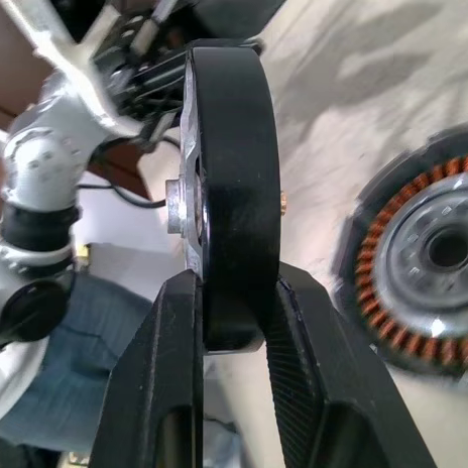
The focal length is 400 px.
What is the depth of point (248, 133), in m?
0.081
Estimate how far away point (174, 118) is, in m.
0.227
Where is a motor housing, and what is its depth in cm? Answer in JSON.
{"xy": [442, 253], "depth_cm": 15.3}
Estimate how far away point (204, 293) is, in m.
0.082
